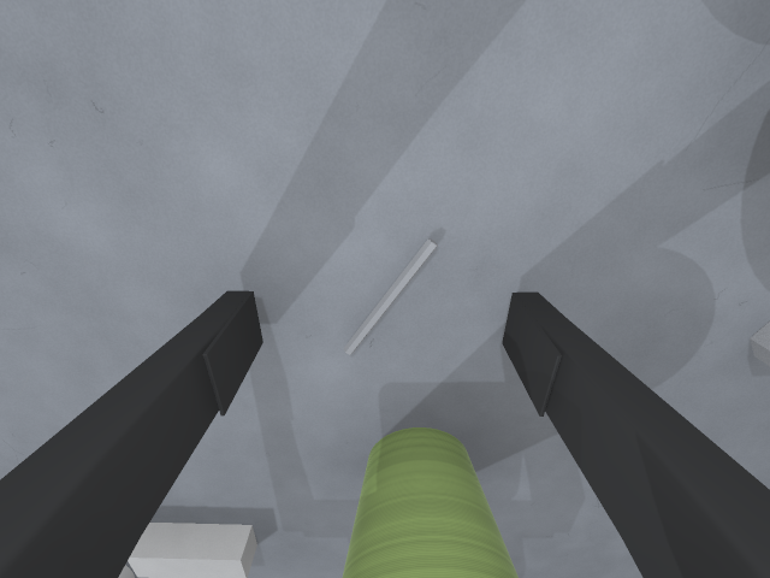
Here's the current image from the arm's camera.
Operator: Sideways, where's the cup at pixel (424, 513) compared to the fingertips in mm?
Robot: right by 15 mm
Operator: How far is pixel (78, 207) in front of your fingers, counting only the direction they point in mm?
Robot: 5 mm
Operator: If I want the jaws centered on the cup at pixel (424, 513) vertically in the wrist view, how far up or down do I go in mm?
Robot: down by 59 mm
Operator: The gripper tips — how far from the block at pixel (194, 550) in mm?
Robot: 183 mm
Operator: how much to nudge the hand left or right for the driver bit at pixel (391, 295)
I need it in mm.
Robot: right by 3 mm
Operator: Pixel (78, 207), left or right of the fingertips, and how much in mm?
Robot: left by 104 mm
